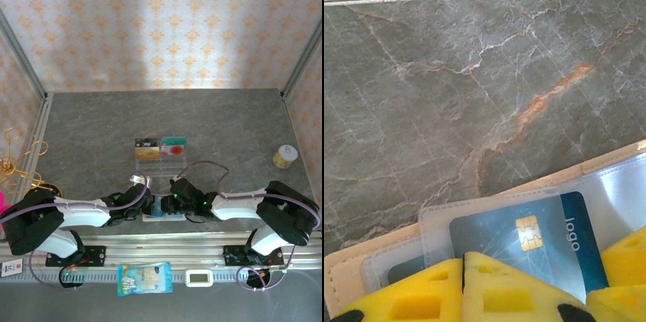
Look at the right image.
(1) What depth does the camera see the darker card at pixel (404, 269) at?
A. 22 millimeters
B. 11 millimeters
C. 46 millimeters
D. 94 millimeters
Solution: D. 94 millimeters
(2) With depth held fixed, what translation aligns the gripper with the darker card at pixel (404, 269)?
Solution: 20 millimeters left; 0 millimeters up
